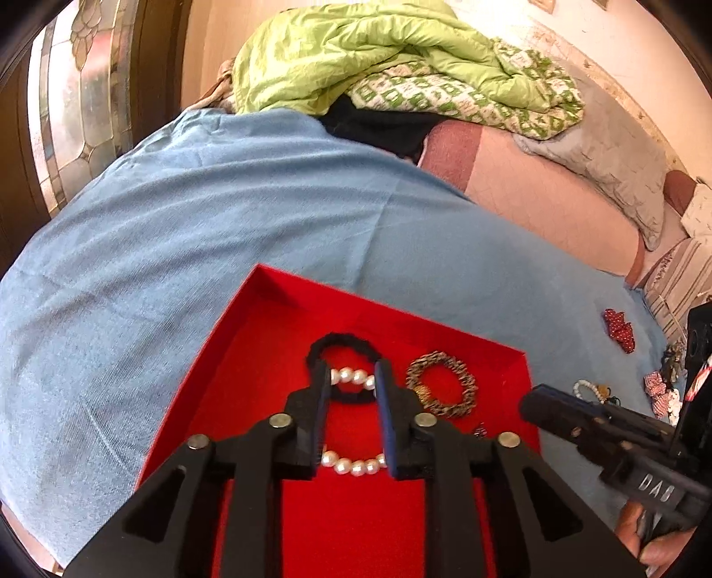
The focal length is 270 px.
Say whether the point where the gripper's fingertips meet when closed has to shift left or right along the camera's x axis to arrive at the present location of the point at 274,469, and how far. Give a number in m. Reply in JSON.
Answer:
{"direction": "left", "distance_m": 0.021}

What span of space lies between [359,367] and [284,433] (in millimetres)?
121

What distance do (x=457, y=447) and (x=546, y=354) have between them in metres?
0.279

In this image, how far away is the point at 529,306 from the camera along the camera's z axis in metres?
0.312

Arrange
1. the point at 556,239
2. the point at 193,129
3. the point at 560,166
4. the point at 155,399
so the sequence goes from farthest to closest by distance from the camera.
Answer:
the point at 556,239 → the point at 560,166 → the point at 193,129 → the point at 155,399

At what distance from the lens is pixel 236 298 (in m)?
0.167

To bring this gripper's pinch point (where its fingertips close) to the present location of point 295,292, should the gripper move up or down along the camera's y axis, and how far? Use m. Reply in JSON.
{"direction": "up", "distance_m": 0.039}

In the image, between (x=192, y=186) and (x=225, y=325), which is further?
(x=192, y=186)

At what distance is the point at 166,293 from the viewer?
187 millimetres

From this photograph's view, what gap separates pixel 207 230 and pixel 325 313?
151 mm

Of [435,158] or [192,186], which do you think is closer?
[192,186]

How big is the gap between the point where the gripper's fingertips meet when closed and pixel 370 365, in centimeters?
6.7

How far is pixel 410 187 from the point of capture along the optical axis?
44.2 cm

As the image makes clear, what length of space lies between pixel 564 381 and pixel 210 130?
69.4 centimetres

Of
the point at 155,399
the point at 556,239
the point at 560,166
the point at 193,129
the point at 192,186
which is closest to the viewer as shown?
the point at 155,399

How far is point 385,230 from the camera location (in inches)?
12.97

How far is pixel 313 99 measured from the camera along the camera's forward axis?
449 mm

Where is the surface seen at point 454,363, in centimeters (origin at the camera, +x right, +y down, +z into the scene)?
(8.2, 5.3, 20.8)

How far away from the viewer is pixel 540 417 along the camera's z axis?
0.364 feet

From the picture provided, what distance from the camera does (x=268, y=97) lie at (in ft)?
1.390

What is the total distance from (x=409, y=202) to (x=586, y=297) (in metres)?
0.395

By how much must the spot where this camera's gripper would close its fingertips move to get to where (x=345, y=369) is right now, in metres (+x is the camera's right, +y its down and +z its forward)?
(-0.005, 0.011, 0.041)

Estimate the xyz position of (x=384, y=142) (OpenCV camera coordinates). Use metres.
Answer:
(0.067, -0.344, 0.532)

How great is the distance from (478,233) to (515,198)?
0.223 m

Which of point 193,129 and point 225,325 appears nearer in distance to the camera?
point 225,325

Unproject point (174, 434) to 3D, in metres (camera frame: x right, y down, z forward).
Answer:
(-0.098, 0.075, 0.112)

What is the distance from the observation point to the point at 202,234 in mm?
234
